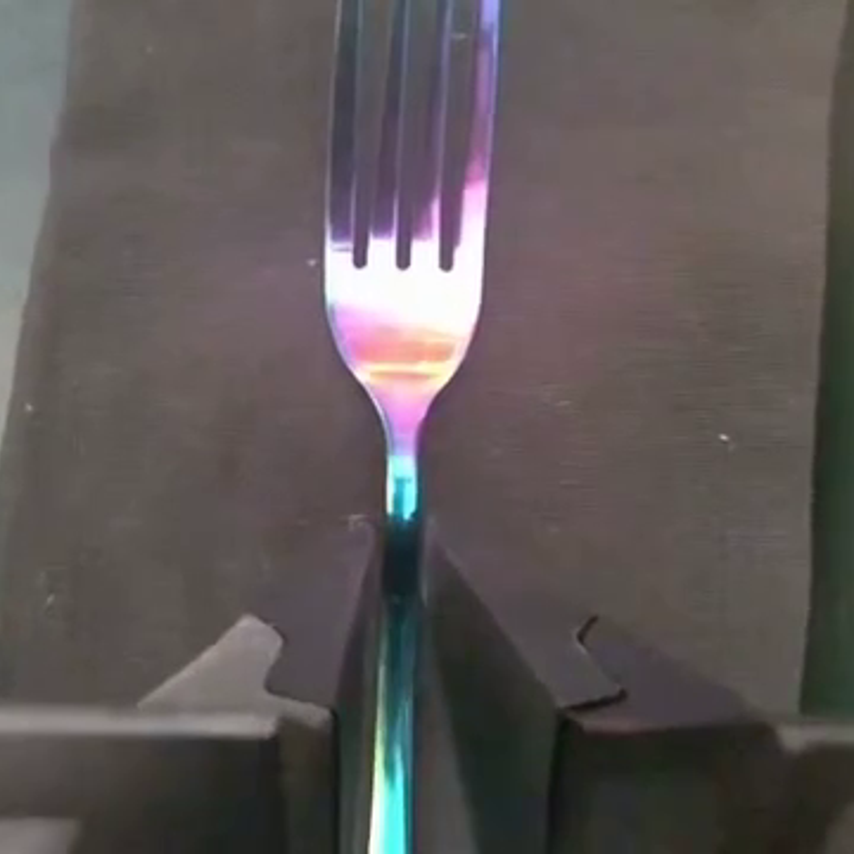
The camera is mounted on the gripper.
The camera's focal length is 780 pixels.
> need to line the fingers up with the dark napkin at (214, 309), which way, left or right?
left
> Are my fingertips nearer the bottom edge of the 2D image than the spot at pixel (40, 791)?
no
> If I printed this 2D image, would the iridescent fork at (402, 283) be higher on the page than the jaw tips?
yes
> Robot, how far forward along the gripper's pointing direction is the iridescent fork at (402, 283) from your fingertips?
0.019m
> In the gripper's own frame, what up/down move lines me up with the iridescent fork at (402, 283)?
0.035m up
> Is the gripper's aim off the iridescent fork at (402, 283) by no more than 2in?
yes
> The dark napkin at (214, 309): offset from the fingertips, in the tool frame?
0.028m left / 0.032m up / 0.016m forward
